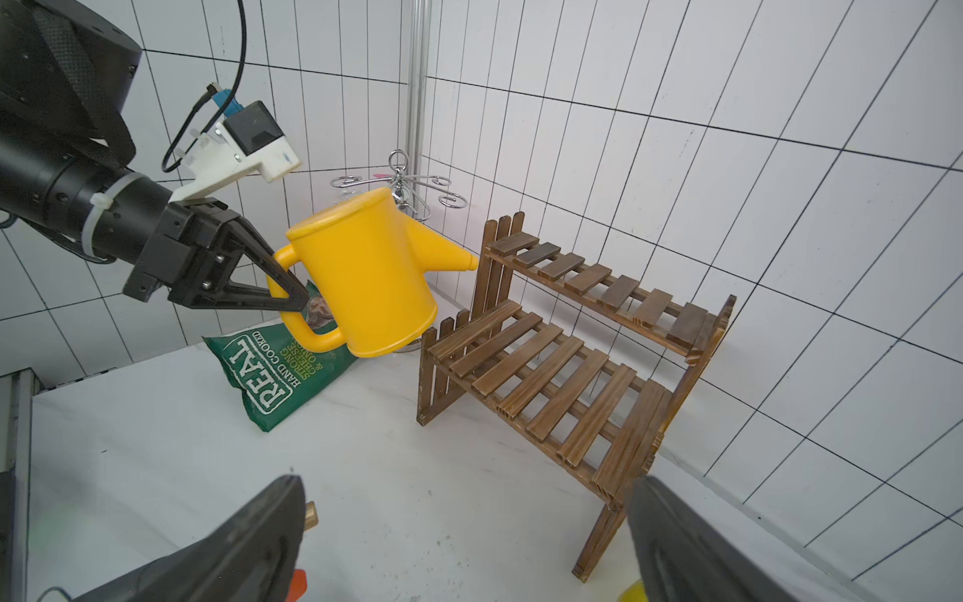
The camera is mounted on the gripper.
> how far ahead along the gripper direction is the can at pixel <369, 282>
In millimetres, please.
I'd say 174 millimetres.
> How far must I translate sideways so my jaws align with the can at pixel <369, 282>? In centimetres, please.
That's 7.7 centimetres left.
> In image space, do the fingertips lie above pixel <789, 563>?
Yes.
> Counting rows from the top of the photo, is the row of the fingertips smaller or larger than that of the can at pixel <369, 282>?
The row number is larger for the fingertips.
